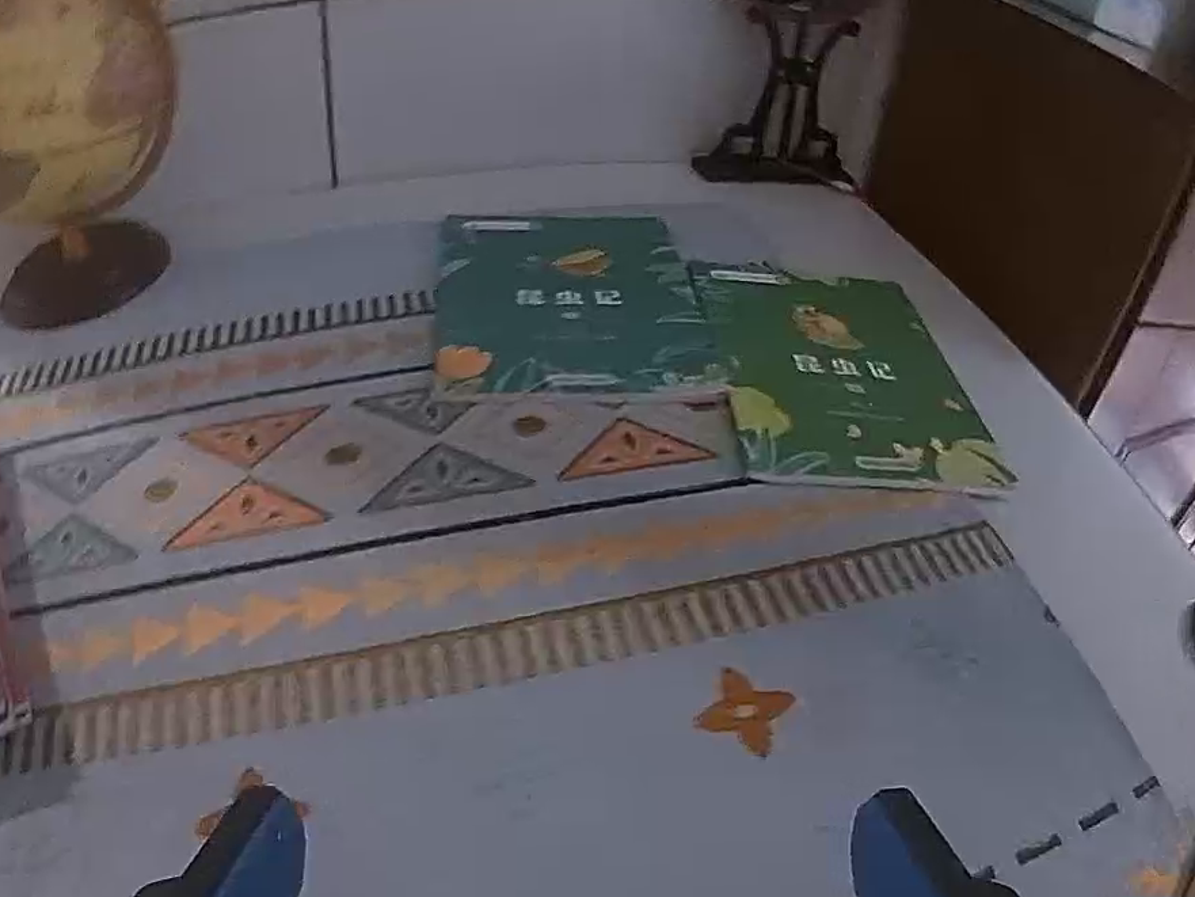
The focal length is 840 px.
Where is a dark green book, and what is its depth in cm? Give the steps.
Location: (552, 303)
Edge pixels: (436, 310), (698, 308)
Size in the image = sqrt((698 - 436)^2 + (310 - 308)^2) = 262 px
Physical size ≈ 16.7 cm
Depth = focal length * physical size / size in the image = 840 * 16.7 / 262 = 53.5 cm
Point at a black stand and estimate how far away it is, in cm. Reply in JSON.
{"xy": [786, 113], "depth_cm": 65.7}
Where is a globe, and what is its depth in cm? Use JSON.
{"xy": [40, 94], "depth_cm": 34.7}
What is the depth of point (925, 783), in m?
0.314
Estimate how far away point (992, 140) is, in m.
0.561
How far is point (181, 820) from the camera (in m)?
0.282
